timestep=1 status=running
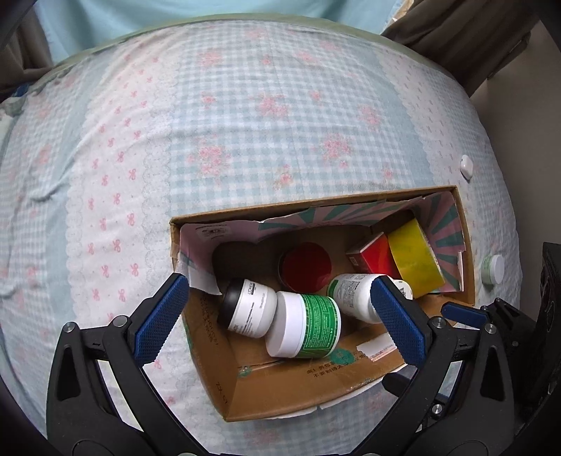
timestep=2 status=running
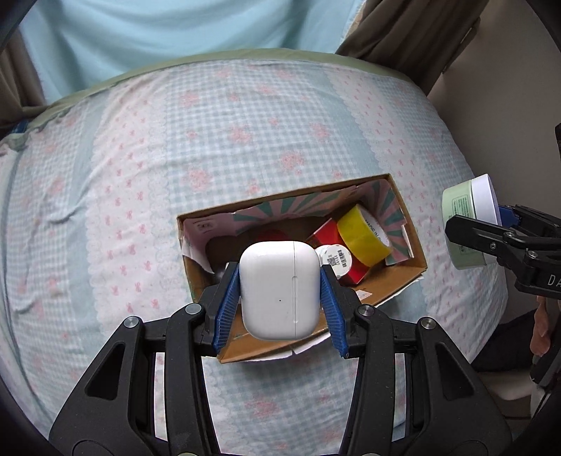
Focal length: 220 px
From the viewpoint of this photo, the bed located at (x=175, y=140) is 35.7 centimeters away.
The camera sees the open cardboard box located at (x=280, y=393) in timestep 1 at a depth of 14.5 centimeters.
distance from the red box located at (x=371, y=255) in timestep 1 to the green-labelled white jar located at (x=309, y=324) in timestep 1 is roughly 10.7 centimeters
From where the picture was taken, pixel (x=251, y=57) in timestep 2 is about 47.4 centimeters away.
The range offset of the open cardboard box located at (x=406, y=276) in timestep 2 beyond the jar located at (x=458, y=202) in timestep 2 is 15.5 centimeters.
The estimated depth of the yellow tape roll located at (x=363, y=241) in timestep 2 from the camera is 28.4 centimeters.
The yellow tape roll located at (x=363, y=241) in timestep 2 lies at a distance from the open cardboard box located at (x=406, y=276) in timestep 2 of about 9.1 centimeters.
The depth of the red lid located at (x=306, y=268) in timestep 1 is 20.6 centimeters.
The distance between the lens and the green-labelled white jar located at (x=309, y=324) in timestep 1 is 16.9 centimeters.
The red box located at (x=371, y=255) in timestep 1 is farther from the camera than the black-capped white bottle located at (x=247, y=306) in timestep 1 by 5.0 centimeters.
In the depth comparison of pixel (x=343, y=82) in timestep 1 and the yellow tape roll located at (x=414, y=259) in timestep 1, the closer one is the yellow tape roll located at (x=414, y=259) in timestep 1.
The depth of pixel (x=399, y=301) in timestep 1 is 8.2 centimeters.
